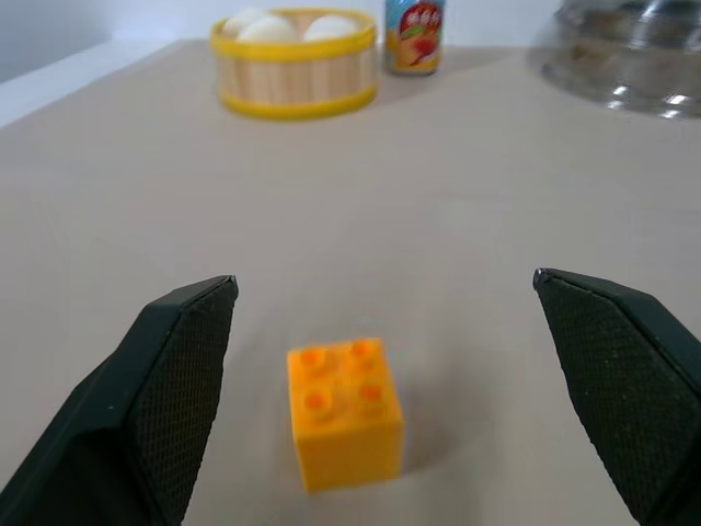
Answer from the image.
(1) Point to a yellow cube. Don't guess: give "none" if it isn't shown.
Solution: column 345, row 413
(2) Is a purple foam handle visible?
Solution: no
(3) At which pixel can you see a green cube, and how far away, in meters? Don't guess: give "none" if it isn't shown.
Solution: none
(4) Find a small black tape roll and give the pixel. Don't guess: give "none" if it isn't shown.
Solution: none
